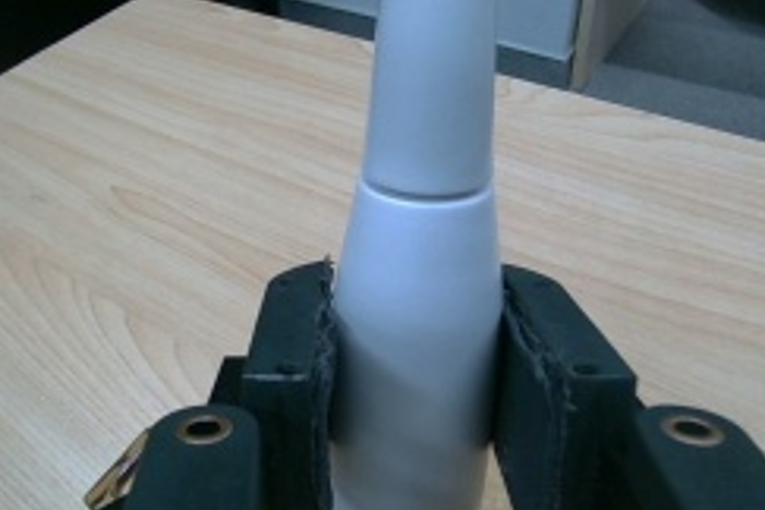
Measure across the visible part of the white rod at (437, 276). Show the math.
True span ≈ 2.0 cm
Opposite edges: (338, 275), (499, 278)
Span in the image = sqrt((499 - 338)^2 + (278 - 275)^2) = 161 px
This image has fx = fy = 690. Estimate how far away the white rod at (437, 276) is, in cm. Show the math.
Distance from the camera = focal length * true span / span in the image = 690 * 2.0 / 161 = 8.6 cm
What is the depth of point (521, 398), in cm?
8.5
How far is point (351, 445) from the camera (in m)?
0.09
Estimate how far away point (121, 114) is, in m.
0.39
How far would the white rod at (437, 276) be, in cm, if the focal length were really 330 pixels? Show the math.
Distance from the camera = focal length * true span / span in the image = 330 * 2.0 / 161 = 4.1 cm
